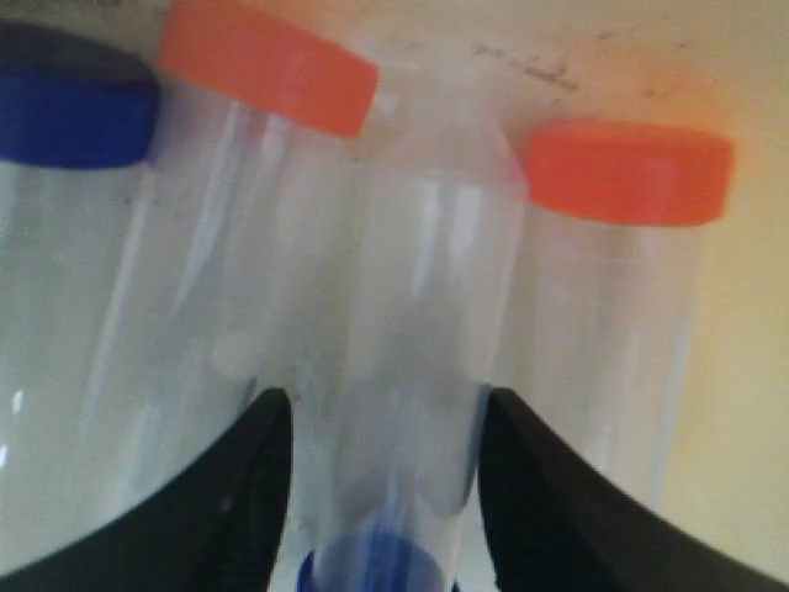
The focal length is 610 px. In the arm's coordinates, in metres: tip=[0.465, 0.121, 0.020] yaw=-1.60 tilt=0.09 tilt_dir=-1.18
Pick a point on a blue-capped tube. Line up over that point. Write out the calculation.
Blue-capped tube: at (413, 371)
Where the gripper would land: (389, 433)
Offset right in the picture ≈ 0.005 m
Offset up in the picture ≈ 0.015 m
Picture right, in the arm's axes = (cos(yaw), sin(yaw)) = (cos(-1.60), sin(-1.60)) = (-0.029, -1.000)
Picture up, in the arm's axes = (-sin(yaw), cos(yaw)) = (1.000, -0.029)
Move = offset right × picture right + offset up × picture up = 0.005 × (-0.029, -1.000) + 0.015 × (1.000, -0.029) = (0.015, -0.005) m
Target = tip + move = (0.465, 0.121) + (0.015, -0.005) = (0.480, 0.116) m
Length of the move = √(0.015² + (-0.005)²) = 0.016 m
Lined up already (within 0.02 m)? 0.016 < 0.02, so yes
